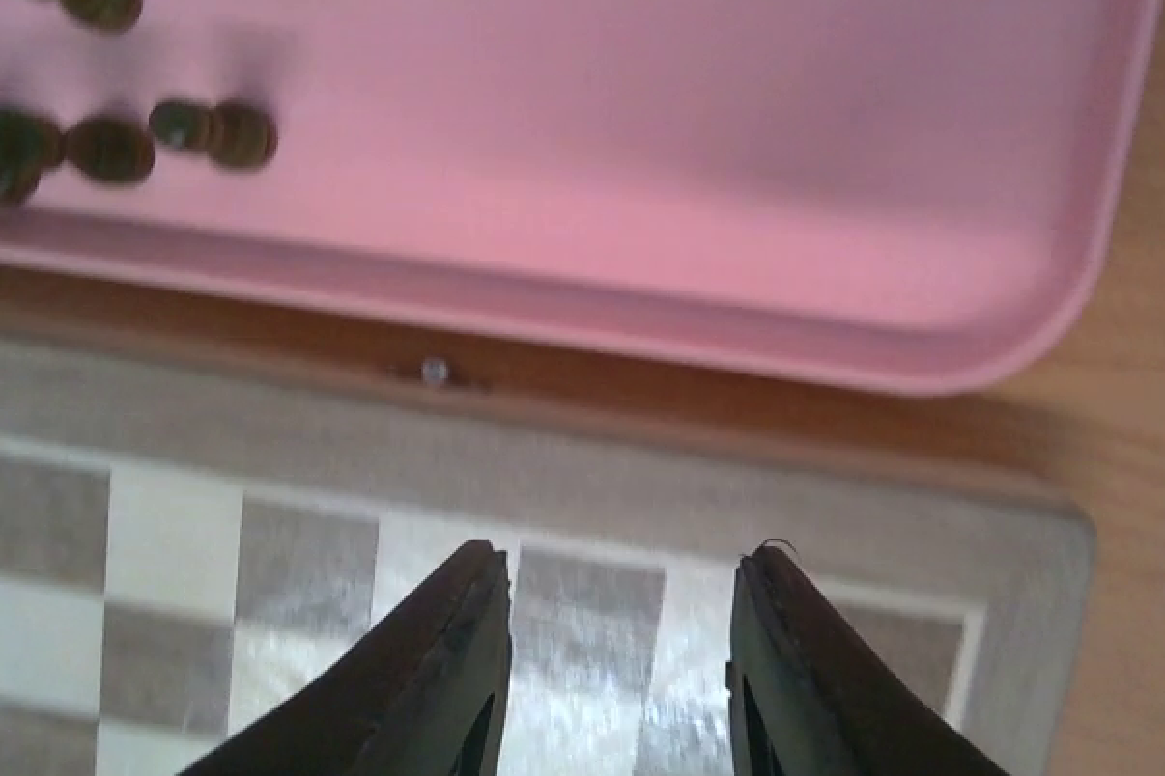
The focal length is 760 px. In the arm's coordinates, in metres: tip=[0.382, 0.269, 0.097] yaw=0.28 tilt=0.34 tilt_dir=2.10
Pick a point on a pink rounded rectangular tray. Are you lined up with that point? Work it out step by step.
Pink rounded rectangular tray: at (787, 118)
Going straight down, the gripper lands at: (655, 450)
Error right in the image ≈ 0.027 m
Error up in the image ≈ 0.069 m
Image right, in the arm's axes = (cos(yaw), sin(yaw)) = (cos(0.28), sin(0.28)) = (0.961, 0.276)
Image up, in the arm's axes = (-sin(yaw), cos(yaw)) = (-0.276, 0.961)
Move = error right × image right + error up × image up = 0.027 × (0.961, 0.276) + 0.069 × (-0.276, 0.961) = (0.007, 0.074) m
Goal = tip + move = (0.382, 0.269) + (0.007, 0.074) = (0.389, 0.343) m
Distance to move = √(0.007² + 0.074²) = 0.074 m
Lined up (within 0.02 m)? 0.074 ≥ 0.02, so no
